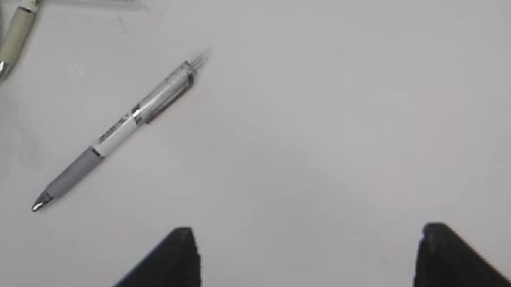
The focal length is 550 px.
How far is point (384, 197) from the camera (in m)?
0.377
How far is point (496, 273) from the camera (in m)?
0.096
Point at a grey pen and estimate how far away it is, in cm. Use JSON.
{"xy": [115, 136], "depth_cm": 37.1}
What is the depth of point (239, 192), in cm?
37.6
